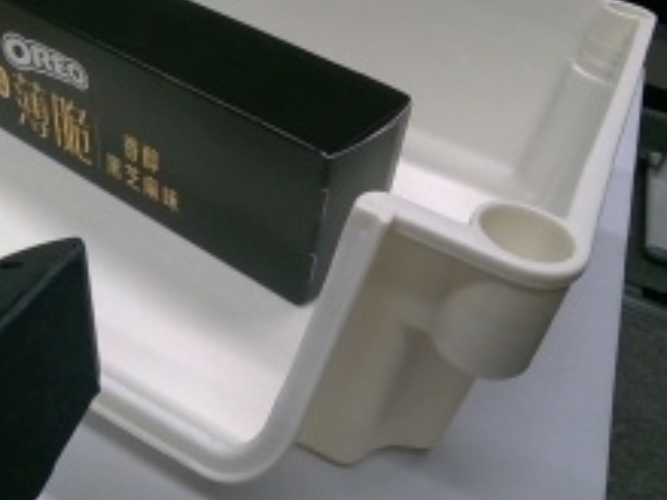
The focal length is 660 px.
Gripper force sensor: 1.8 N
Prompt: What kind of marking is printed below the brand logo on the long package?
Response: There are gold Chinese characters printed below the logo.

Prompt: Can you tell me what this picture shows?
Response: A black Oreo box with gold Chinese lettering sits in a white plastic tray with a round holder at its corner, and part of another dark object is at the left edge.

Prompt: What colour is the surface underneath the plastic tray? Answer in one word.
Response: White

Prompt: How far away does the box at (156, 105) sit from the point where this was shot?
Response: 189 mm

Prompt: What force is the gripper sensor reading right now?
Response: The gripper force sensor reads 1.8 N.

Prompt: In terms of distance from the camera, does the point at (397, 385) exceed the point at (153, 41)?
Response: no

